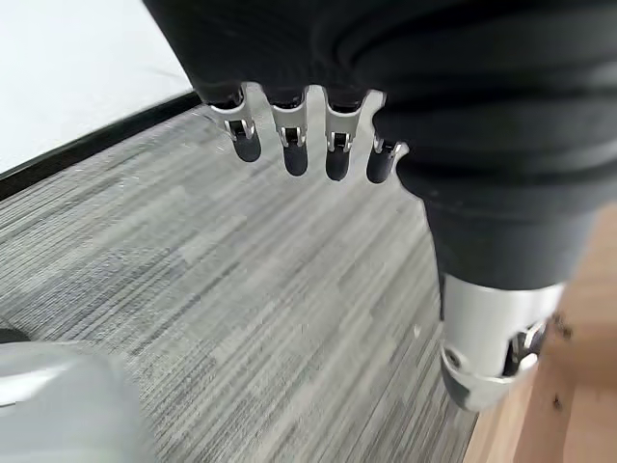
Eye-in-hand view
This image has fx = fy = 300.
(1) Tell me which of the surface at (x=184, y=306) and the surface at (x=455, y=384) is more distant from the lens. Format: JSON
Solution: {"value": "surface at (x=184, y=306)"}
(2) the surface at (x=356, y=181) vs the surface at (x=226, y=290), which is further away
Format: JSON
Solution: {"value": "surface at (x=356, y=181)"}
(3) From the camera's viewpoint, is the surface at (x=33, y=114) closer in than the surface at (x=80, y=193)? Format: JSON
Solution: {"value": true}
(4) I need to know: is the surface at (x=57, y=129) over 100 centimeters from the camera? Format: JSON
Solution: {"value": false}
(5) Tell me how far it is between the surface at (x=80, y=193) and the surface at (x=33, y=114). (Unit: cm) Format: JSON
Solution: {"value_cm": 14.1}
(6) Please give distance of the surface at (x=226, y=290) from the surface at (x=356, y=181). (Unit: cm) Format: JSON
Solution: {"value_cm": 50.6}
